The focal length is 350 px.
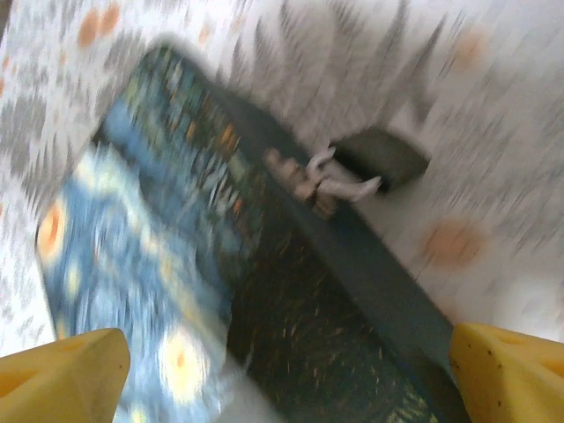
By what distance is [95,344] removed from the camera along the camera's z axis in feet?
0.264

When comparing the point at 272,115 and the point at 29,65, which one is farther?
the point at 29,65

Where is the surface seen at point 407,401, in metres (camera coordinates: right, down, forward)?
(0.028, 0.044, 0.078)

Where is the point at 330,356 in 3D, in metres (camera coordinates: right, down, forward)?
(0.012, 0.037, 0.087)

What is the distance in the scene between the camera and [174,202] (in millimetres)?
119

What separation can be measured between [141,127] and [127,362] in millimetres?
84

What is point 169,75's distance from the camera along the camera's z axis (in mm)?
126

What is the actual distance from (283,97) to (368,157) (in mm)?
81

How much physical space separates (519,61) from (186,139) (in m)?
0.129

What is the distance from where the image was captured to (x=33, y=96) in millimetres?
405

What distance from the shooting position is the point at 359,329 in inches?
3.35

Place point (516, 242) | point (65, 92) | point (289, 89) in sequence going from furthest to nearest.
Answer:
point (65, 92) > point (289, 89) > point (516, 242)

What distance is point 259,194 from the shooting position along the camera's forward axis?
10.2 cm

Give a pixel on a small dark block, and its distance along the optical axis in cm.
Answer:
[381,159], 13.3 cm

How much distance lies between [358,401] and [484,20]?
151 mm

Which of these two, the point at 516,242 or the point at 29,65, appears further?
the point at 29,65

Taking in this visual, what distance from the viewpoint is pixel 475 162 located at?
0.135 meters

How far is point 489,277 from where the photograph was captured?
5.02 inches
